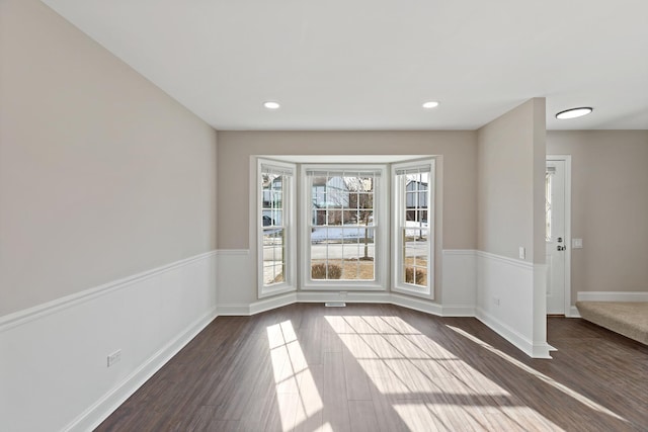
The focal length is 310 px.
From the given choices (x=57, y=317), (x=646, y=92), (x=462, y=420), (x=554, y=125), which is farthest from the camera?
(x=554, y=125)

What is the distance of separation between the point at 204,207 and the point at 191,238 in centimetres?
47

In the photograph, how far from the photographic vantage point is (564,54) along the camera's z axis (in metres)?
2.22

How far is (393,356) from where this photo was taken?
3.01 m

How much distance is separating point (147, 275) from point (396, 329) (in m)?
2.70

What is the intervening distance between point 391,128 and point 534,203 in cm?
188

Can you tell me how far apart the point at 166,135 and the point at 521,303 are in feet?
12.8

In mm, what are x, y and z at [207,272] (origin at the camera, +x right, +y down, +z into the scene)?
(-1451, 704, 3879)

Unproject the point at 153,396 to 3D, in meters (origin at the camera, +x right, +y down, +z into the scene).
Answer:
(-1.30, 1.37, 2.38)

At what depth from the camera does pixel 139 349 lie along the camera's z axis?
2.52 metres

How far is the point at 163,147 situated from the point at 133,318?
1495 mm

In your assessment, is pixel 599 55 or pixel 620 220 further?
pixel 620 220

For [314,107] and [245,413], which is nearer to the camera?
[245,413]

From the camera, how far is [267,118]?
3672 millimetres

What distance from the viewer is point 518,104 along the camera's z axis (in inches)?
127

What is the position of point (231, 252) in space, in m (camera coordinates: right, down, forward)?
(-1.25, 0.49, 4.21)

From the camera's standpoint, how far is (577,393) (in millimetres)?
2422

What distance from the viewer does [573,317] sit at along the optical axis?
4.17 m

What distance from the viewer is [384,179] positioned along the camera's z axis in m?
4.82

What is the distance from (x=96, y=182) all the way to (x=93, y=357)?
1143 mm

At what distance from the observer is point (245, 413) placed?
2186 mm

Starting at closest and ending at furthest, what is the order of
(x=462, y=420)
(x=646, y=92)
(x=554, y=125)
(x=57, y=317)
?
(x=57, y=317), (x=462, y=420), (x=646, y=92), (x=554, y=125)

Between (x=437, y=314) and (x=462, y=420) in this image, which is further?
(x=437, y=314)
